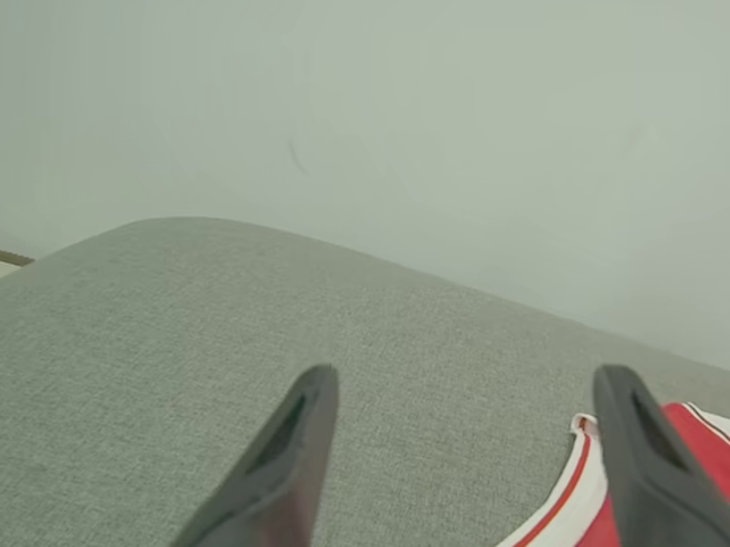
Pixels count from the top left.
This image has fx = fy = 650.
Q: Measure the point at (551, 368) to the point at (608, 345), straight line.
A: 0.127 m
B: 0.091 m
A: B: 0.091 m
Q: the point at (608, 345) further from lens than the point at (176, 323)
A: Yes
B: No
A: A: Yes
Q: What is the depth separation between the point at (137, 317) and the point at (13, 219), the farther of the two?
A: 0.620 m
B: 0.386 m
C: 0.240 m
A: B: 0.386 m
